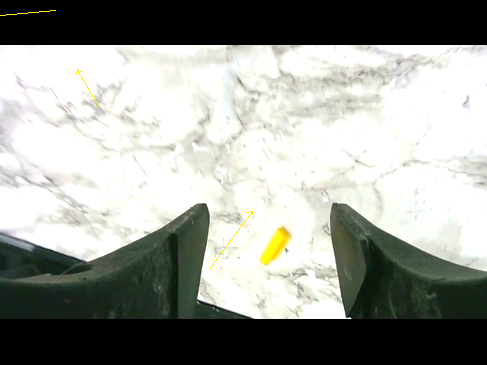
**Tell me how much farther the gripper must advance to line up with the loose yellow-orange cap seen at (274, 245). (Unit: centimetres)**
About 5.0 centimetres.

